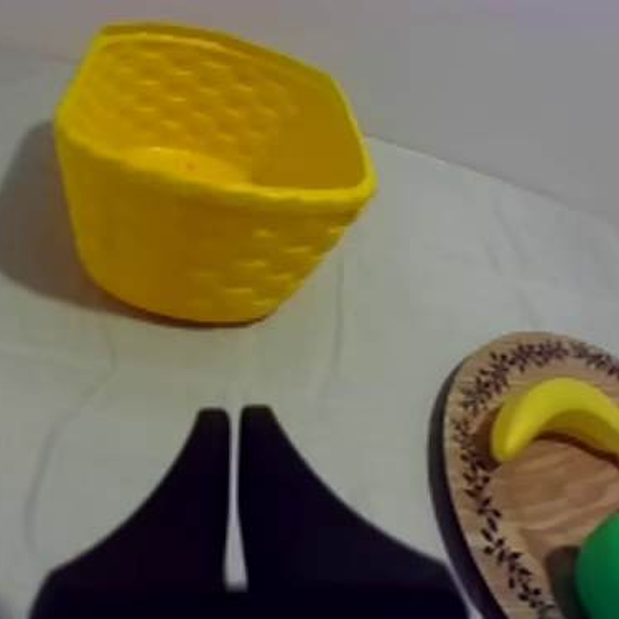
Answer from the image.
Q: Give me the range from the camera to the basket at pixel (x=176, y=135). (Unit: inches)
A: 20.7 inches
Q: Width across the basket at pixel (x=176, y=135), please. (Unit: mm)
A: 173 millimeters
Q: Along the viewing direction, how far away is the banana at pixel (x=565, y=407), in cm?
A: 39.0 centimeters
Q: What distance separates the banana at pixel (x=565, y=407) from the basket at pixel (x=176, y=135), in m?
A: 0.375 meters
